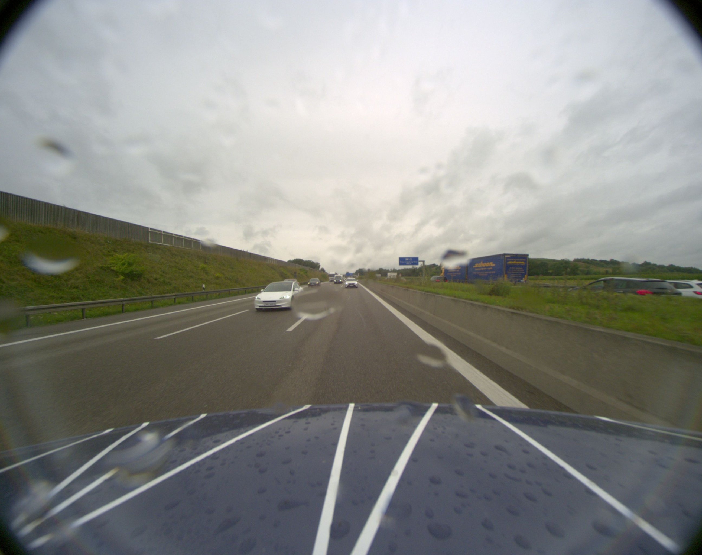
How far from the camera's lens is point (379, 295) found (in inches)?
797

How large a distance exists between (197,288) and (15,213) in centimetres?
1315

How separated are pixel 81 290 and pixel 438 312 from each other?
2170 centimetres

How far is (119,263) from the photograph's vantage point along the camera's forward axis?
19806 millimetres

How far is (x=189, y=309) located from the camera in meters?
15.1

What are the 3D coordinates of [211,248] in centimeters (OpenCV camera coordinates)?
(-2509, -555, 4379)

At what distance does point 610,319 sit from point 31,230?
1218 inches

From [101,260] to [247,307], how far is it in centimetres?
1539

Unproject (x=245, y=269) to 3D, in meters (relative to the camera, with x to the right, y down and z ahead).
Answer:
(-20.02, -1.99, 46.34)

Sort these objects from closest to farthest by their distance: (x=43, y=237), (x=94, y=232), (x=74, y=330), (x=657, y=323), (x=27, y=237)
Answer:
(x=657, y=323) → (x=74, y=330) → (x=27, y=237) → (x=43, y=237) → (x=94, y=232)

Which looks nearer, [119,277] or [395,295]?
[395,295]

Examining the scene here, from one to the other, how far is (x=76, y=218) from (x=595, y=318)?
115 ft

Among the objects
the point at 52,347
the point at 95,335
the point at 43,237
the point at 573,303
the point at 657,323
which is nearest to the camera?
the point at 657,323

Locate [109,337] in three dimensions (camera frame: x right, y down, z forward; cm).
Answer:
(-779, 182, 790)

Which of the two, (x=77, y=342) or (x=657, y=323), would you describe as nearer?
(x=657, y=323)

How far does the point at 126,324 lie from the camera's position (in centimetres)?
1016

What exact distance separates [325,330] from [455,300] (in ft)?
13.1

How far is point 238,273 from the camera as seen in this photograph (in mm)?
41762

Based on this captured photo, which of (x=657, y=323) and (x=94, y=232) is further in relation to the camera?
(x=94, y=232)

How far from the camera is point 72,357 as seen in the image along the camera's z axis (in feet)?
19.0

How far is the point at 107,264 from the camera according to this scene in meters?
19.8

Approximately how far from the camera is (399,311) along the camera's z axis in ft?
36.7

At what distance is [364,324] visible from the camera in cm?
862
